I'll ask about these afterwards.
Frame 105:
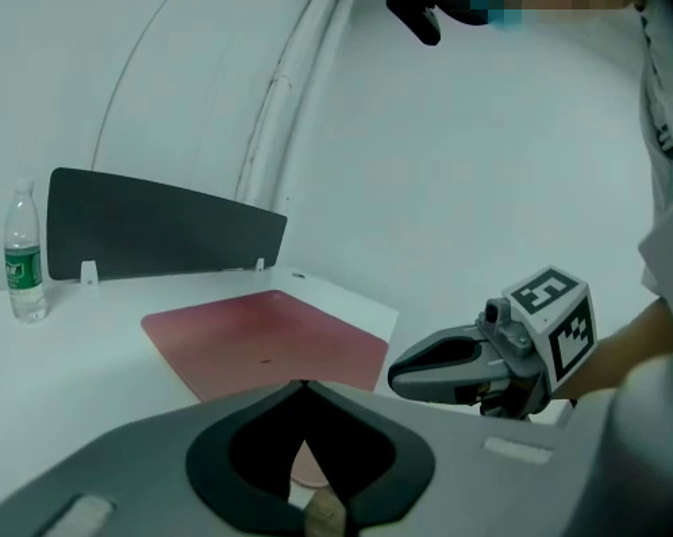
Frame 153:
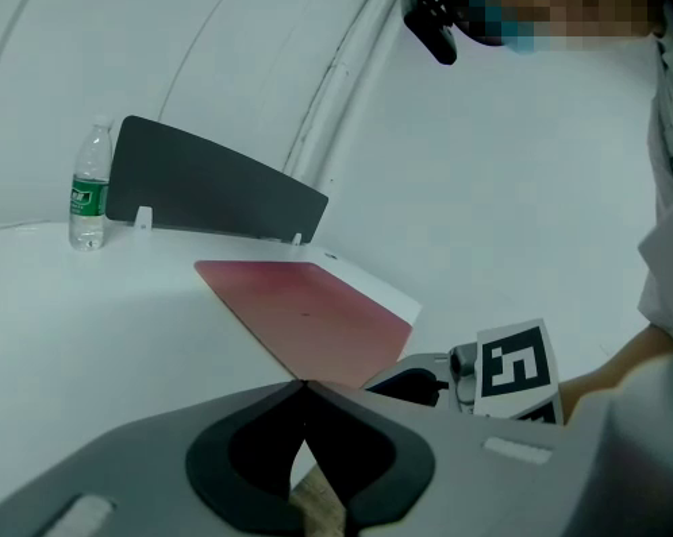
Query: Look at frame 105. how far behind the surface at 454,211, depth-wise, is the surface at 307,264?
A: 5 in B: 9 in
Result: B
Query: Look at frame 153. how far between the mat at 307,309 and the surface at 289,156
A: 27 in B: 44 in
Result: A
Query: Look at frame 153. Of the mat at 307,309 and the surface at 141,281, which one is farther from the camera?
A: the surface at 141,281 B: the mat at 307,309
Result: B
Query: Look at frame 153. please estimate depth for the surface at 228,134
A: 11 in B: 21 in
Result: B
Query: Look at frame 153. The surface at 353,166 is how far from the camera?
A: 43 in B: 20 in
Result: A
